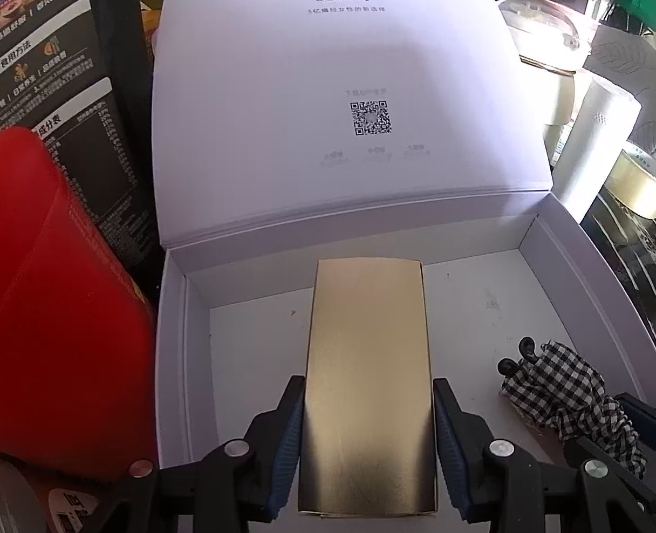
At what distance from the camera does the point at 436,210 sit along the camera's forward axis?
0.548 ft

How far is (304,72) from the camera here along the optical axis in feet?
0.495

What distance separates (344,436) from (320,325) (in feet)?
0.136

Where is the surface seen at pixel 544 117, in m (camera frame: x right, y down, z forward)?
(0.155, -0.116, 0.190)

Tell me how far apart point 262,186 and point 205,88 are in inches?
2.58

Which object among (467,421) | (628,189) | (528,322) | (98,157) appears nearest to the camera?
(467,421)

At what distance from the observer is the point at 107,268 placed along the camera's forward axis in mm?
102

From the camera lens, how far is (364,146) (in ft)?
0.508

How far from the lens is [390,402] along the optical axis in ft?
0.332

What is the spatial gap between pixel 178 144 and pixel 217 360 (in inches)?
4.55

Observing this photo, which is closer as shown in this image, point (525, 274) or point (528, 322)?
point (528, 322)

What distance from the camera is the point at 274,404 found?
0.155m

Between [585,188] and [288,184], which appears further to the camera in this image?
[585,188]

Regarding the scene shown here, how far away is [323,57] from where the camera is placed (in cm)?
15.1

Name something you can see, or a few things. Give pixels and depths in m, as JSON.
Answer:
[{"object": "gold carton", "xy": [367, 366], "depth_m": 0.110}]

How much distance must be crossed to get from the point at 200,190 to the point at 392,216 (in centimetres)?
9.6

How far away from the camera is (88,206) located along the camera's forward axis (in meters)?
0.140

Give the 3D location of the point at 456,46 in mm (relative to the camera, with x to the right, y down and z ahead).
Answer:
(72, -136, 157)
